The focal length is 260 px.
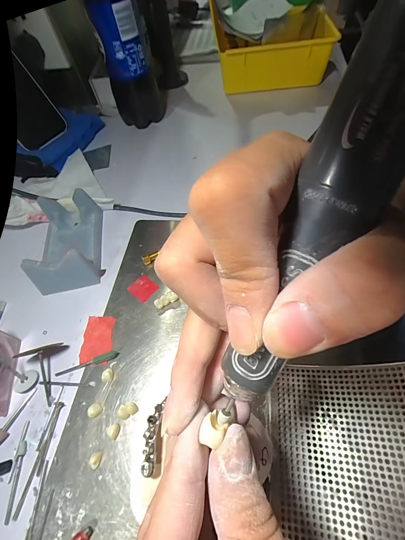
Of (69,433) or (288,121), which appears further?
(288,121)

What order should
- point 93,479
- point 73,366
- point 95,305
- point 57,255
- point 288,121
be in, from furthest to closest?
point 288,121, point 57,255, point 95,305, point 73,366, point 93,479

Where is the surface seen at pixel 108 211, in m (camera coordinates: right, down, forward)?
(-0.117, -0.072, 0.324)

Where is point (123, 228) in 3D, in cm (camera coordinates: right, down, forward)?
(-9.2, -4.8, 30.5)

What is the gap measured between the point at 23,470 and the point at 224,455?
17.9 cm

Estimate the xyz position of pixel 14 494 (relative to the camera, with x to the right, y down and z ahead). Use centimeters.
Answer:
(-12.9, 15.4, 18.0)

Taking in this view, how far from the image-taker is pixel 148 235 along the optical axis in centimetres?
29.8

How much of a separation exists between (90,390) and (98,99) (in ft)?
1.534

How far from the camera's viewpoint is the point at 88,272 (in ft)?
0.841

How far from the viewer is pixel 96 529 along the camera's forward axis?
0.545 feet

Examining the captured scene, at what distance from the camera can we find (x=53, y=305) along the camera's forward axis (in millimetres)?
258

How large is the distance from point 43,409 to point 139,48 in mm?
426

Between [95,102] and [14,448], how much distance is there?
50.5cm

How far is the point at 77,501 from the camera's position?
17.5cm

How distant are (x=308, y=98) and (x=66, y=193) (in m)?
0.434

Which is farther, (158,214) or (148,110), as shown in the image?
(148,110)

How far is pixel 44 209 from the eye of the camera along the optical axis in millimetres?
293

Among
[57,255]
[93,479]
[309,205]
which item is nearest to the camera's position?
[309,205]

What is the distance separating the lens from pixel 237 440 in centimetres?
10.0

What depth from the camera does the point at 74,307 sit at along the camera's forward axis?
10.02 inches

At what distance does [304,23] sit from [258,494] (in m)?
0.645

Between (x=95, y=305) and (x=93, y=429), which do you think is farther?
(x=95, y=305)

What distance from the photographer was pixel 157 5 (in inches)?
16.65
